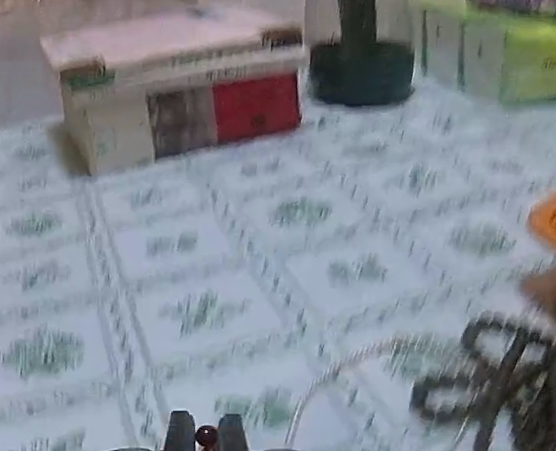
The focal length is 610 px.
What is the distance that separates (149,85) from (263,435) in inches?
13.73

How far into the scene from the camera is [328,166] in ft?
1.643

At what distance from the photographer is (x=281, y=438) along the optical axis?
260 millimetres

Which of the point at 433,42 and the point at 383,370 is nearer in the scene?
the point at 383,370

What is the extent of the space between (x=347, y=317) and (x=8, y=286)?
0.222m

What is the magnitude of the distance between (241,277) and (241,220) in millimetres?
72

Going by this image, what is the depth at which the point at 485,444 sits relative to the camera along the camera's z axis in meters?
0.245

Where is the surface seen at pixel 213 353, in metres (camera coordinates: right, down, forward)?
(-0.034, 0.067, 0.312)

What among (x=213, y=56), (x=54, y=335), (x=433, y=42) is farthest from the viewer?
(x=433, y=42)

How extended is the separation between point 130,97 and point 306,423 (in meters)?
0.354

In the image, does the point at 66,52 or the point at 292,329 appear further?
the point at 66,52

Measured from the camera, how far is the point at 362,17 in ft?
2.011

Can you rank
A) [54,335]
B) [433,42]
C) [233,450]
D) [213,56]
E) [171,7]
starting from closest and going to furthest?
[233,450] → [54,335] → [213,56] → [433,42] → [171,7]

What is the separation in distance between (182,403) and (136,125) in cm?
31.6

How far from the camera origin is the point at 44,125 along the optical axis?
2.156ft

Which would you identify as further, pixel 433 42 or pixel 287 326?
pixel 433 42

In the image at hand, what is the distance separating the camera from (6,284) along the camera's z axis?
377 millimetres

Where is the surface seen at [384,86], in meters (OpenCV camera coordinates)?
(0.115, -0.149, 0.633)

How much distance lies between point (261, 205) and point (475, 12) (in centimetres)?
41.8

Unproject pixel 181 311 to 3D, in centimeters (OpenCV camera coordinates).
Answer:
(-5.5, 4.9, 34.4)

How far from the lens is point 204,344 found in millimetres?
318

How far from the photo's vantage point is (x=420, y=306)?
340 millimetres

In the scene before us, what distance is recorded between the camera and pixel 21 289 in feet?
1.208
